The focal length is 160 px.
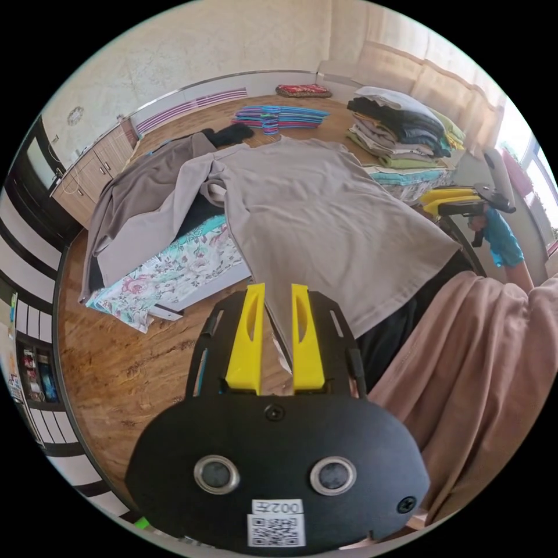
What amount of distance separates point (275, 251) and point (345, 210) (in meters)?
0.193

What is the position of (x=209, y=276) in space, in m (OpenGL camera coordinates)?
(-0.268, 0.023, -0.577)

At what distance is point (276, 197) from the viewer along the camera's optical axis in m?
0.360

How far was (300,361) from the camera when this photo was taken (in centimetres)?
6.8

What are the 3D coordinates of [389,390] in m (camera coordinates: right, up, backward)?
(0.115, -0.114, -0.129)

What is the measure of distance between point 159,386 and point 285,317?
1.013 meters

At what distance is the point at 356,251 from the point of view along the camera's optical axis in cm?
24.3

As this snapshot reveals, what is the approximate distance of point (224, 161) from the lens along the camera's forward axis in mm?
402

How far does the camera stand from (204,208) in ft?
1.141

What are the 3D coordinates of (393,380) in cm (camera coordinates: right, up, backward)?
(12.0, -10.4, -13.2)

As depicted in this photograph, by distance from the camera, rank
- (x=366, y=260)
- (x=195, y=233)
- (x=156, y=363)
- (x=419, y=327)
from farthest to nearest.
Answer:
(x=156, y=363)
(x=195, y=233)
(x=366, y=260)
(x=419, y=327)

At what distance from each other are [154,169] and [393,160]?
962mm

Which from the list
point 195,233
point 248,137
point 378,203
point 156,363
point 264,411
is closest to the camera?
point 264,411

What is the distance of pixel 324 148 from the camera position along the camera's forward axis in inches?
17.78

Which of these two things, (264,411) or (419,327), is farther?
(419,327)

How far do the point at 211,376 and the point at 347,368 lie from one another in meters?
0.061

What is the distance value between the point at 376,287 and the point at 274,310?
0.144m

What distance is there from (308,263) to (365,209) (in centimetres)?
20.5

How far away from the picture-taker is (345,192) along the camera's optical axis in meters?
0.369

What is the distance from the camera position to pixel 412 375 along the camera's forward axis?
12.2cm

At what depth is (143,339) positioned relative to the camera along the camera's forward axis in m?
0.769

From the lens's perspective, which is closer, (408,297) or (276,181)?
(408,297)
